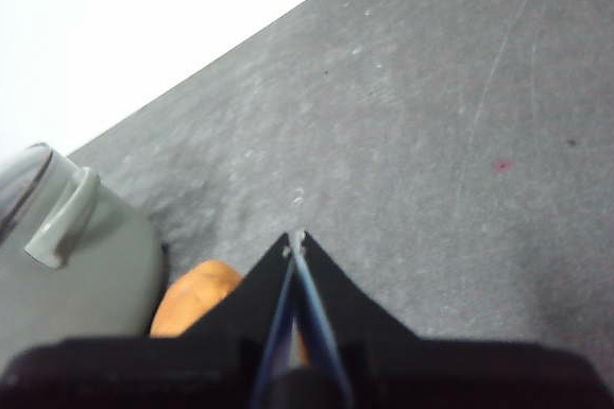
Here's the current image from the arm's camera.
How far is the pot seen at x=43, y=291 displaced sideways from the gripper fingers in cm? 15.8 to the left
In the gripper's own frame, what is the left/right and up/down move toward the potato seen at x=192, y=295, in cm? 5.4 to the left / 9.1 down
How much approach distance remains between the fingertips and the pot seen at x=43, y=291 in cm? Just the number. 13.5
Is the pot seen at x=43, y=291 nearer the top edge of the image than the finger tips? no
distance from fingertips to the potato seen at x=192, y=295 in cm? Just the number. 14.2
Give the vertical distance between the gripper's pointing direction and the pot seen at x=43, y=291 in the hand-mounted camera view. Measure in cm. 11.9 down
